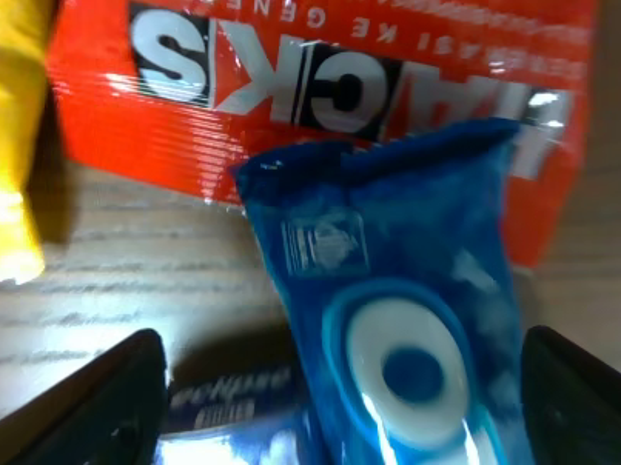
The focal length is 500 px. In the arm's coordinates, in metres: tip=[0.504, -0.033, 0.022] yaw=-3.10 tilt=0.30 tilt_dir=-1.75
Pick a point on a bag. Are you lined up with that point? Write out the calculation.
Bag: at (267, 28)
Spot straight below the gripper: (335, 369)
Error right in the picture ≈ -0.012 m
Error up in the picture ≈ 0.064 m
Picture right, in the arm's axes = (cos(yaw), sin(yaw)) = (cos(-3.10), sin(-3.10)) = (-0.999, -0.042)
Picture up, in the arm's axes = (-sin(yaw), cos(yaw)) = (0.042, -0.999)
Move = error right × picture right + error up × picture up = -0.012 × (-0.999, -0.042) + 0.064 × (0.042, -0.999) = (0.015, -0.063) m
Goal = tip + move = (0.504, -0.033) + (0.015, -0.063) = (0.519, -0.096) m
Distance to move = √(0.015² + (-0.063)²) = 0.065 m
Lined up (within 0.02 m)? 0.065 ≥ 0.02, so no
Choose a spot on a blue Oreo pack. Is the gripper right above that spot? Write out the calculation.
Blue Oreo pack: at (376, 220)
Spot straight below the gripper: (335, 369)
Error right in the picture ≈ 0.007 m
Error up in the picture ≈ 0.028 m
Picture right, in the arm's axes = (cos(yaw), sin(yaw)) = (cos(-3.10), sin(-3.10)) = (-0.999, -0.042)
Picture up, in the arm's axes = (-sin(yaw), cos(yaw)) = (0.042, -0.999)
Move = error right × picture right + error up × picture up = 0.007 × (-0.999, -0.042) + 0.028 × (0.042, -0.999) = (-0.006, -0.028) m
Goal = tip + move = (0.504, -0.033) + (-0.006, -0.028) = (0.498, -0.061) m
Distance to move = √((-0.006)² + (-0.028)²) = 0.029 m
Lined up (within 0.02 m)? 0.029 ≥ 0.02, so no
